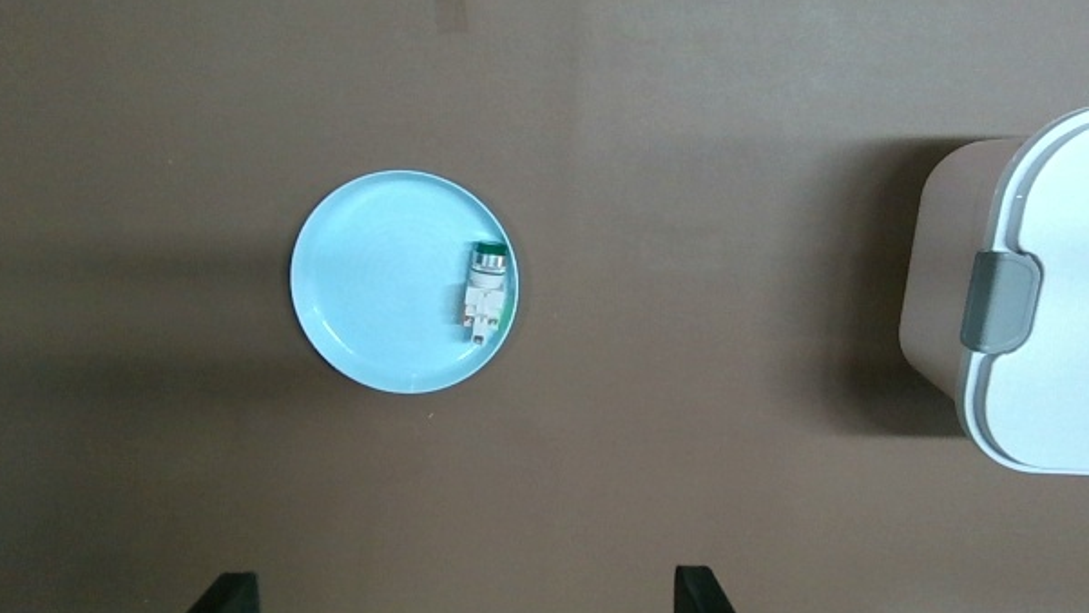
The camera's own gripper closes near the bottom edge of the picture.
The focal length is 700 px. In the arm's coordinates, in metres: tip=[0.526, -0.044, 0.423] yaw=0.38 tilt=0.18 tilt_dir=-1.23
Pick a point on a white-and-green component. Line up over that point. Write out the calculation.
White-and-green component: pixel (484, 291)
Going straight down, the gripper lands at: (505, 259)
Offset right in the picture ≈ -0.017 m
Offset up in the picture ≈ -0.022 m
Picture right, in the arm's axes = (cos(yaw), sin(yaw)) = (cos(0.38), sin(0.38)) = (0.929, 0.371)
Picture up, in the arm's axes = (-sin(yaw), cos(yaw)) = (-0.371, 0.929)
Move = offset right · picture right + offset up · picture up = -0.017 · (0.929, 0.371) + (-0.022) · (-0.371, 0.929) = (-0.008, -0.027) m
New position = tip + move = (0.526, -0.044) + (-0.008, -0.027) = (0.518, -0.071) m
Length of the move = √((-0.008)² + (-0.027)²) = 0.028 m
Already lined up (within 0.02 m)? 0.028 ≥ 0.02, so no
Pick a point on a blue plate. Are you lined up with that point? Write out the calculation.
Blue plate: pixel (365, 285)
Going straight down, the gripper lands at: (505, 259)
Offset right in the picture ≈ -0.118 m
Offset up in the picture ≈ -0.023 m
Picture right, in the arm's axes = (cos(yaw), sin(yaw)) = (cos(0.38), sin(0.38)) = (0.929, 0.371)
Picture up, in the arm's axes = (-sin(yaw), cos(yaw)) = (-0.371, 0.929)
Move = offset right · picture right + offset up · picture up = -0.118 · (0.929, 0.371) + (-0.023) · (-0.371, 0.929) = (-0.101, -0.065) m
New position = tip + move = (0.526, -0.044) + (-0.101, -0.065) = (0.425, -0.109) m
Length of the move = √((-0.101)² + (-0.065)²) = 0.120 m
Lined up (within 0.02 m)? 0.120 ≥ 0.02, so no
